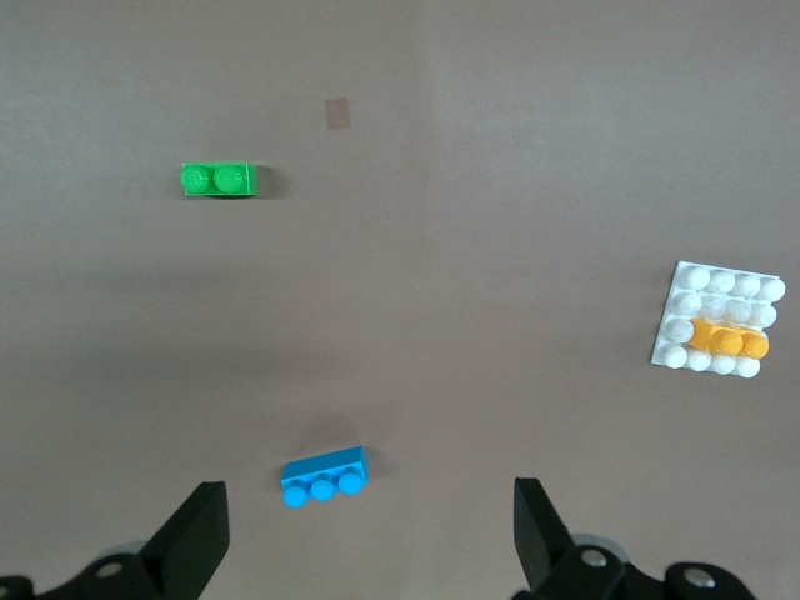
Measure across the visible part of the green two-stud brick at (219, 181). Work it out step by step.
Real span ≈ 3.0 cm
Edges: (219, 164), (219, 195)
Span in the image = 195 - 164 = 31 px
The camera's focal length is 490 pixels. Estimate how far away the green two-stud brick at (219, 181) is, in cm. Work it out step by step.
Depth = focal length * real span / span in the image = 490 * 3.0 / 31 = 47.4 cm
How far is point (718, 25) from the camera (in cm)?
50.4
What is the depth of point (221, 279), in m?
0.530
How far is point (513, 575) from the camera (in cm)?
64.6
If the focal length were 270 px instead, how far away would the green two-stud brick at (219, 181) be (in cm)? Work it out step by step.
Depth = focal length * real span / span in the image = 270 * 3.0 / 31 = 26.1 cm
